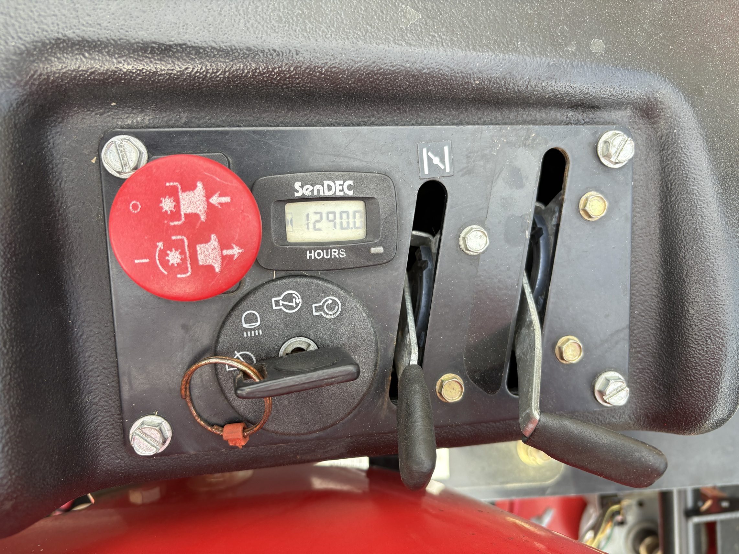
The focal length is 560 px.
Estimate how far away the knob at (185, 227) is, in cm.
16.3
